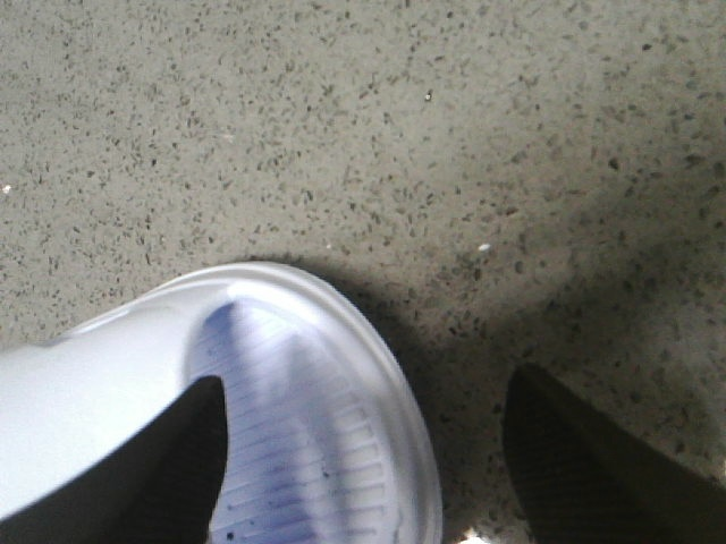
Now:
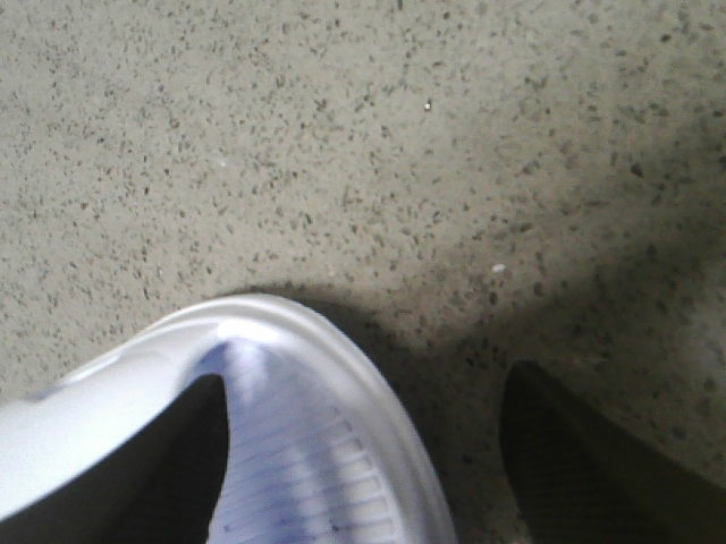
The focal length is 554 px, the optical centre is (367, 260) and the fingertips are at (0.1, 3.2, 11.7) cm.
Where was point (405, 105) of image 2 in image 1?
[407, 95]
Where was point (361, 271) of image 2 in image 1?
[356, 245]
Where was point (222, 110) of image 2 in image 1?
[232, 90]
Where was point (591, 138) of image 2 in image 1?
[575, 133]
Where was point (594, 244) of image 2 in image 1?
[572, 228]
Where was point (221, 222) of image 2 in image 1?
[226, 195]
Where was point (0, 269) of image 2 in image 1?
[3, 231]
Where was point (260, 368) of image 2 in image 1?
[264, 327]
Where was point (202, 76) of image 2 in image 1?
[214, 57]
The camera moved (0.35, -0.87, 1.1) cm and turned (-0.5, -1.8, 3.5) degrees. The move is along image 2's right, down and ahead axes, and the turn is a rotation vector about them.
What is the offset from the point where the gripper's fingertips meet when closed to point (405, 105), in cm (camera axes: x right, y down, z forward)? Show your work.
Same point in image 1: (407, 95)
Lens distortion: small
With the camera's turn undone = (407, 95) rotated by (0.5, 1.8, -3.5) degrees = (414, 87)
Shift in y = 87 − 105 = -18 px
Pixels from centre = 87 − 260 = -173 px
Depth = (focal length × move down − pixels from centre × move ahead) / shift = (554 × (-0.87) − (-173) × 1.1) / (-18) = (-481.98 − (-190.3)) / (-18) = -291.68 / (-18) = 16.2 cm
Right of the camera = (x − centre x) × depth / focal length = (405 − 367) × 16.2 / 554 = 1.1 cm
Down from the camera = (y − centre y) × depth / focal length = (105 − 260) × 16.2 / 554 = -4.5 cm
From the fingertips = (right, down, depth) − fingertips = (1.1, -4.5, 16.2) − (0.1, 3.2, 11.7) = (1.0, -7.7, 4.5) cm
If I closed now, would that point be between the fingertips? no
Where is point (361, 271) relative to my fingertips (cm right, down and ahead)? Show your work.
Same point in image 1: (356, 245)
Lens distortion: small
With the camera's turn undone = (356, 245) rotated by (0.5, 1.8, -3.5) degrees = (372, 240)
Shift in y = 240 − 271 = -31 px
Pixels from centre = 240 − 260 = -20 px
Depth = (focal length × move down − pixels from centre × move ahead) / shift = (554 × (-0.87) − (-20) × 1.1) / (-31) = (-481.98 − (-22)) / (-31) = -459.98 / (-31) = 14.8 cm
Right of the camera = (x − centre x) × depth / focal length = (361 − 367) × 14.8 / 554 = -0.2 cm
Down from the camera = (y − centre y) × depth / focal length = (271 − 260) × 14.8 / 554 = 0.3 cm
From the fingertips = (right, down, depth) − fingertips = (-0.2, 0.3, 14.8) − (0.1, 3.2, 11.7) = (-0.3, -2.9, 3.1) cm
If I closed now, would that point be between the fingertips? no
